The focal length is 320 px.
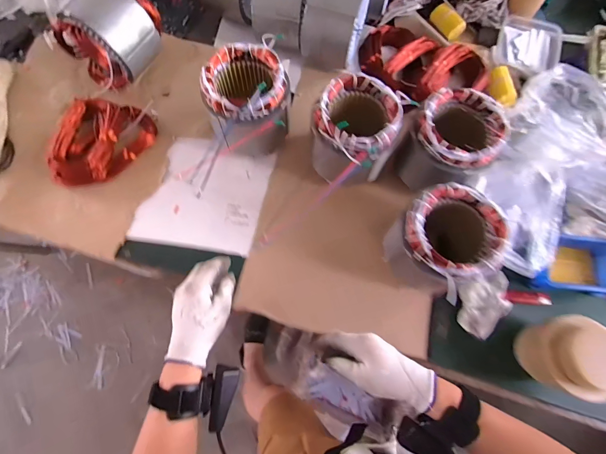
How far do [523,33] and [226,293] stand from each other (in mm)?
866

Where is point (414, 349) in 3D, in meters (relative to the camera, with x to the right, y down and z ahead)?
(0.200, 0.218, 0.567)

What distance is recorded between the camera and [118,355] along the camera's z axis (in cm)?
129.6

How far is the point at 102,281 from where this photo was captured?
1374 mm

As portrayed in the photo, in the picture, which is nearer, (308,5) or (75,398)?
(308,5)

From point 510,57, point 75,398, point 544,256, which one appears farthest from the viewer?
point 75,398

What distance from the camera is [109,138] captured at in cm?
63.6

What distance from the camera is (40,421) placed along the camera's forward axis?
1.269 m

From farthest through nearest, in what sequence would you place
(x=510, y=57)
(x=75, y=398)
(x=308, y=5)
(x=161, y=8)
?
(x=75, y=398), (x=161, y=8), (x=510, y=57), (x=308, y=5)

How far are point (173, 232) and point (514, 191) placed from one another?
2.181 ft

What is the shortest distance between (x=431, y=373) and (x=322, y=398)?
860 millimetres

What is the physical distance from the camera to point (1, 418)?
126.8 centimetres

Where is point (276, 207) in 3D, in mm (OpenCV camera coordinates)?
(-51, -37, 620)

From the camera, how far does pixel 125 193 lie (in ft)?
2.165

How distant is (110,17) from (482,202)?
0.746m

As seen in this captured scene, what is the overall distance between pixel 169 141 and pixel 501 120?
0.639m

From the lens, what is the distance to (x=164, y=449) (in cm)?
33.1

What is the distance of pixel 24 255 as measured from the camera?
140.8 cm

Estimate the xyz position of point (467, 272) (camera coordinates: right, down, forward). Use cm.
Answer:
(23.0, 6.3, 44.3)

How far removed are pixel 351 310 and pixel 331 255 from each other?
4.34 inches

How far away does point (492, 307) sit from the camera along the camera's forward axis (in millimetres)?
563

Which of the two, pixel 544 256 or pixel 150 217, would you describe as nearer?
pixel 544 256

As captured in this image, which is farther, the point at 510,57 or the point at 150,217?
the point at 510,57
